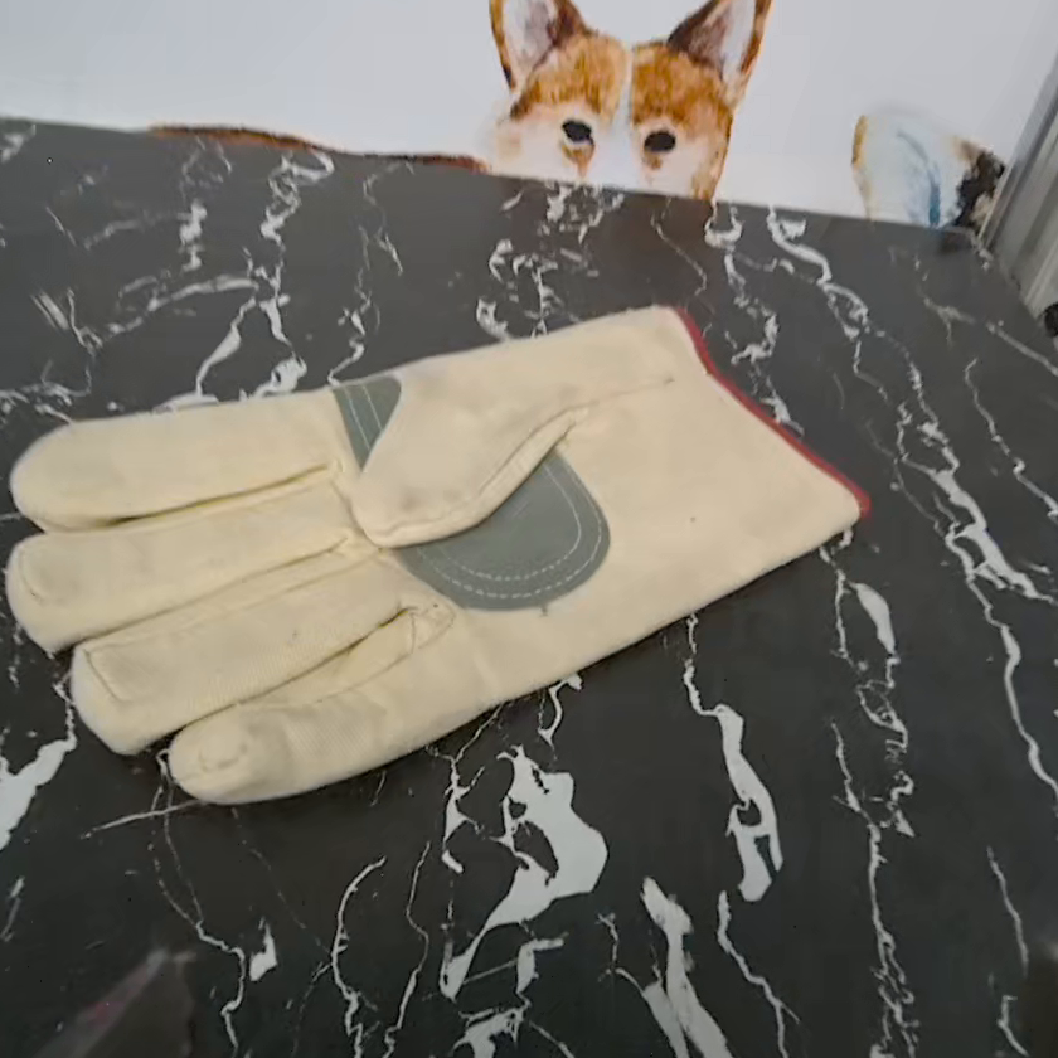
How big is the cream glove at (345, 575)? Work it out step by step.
Real size ≈ 25.2 cm
Edge pixels: (34, 639), (839, 476)
Size in pixels = √((839 − 34)² + (639 − 476)²) = 821 px
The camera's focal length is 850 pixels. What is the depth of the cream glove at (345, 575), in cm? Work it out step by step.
Distance = focal length × real size ÷ size in pixels = 850 × 25.2 ÷ 821 = 26.1 cm
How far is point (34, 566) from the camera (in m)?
0.23
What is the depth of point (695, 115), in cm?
47.6
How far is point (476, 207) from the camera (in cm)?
43.0
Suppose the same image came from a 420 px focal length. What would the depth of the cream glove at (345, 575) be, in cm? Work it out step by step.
Distance = focal length × real size ÷ size in pixels = 420 × 25.2 ÷ 821 = 12.9 cm
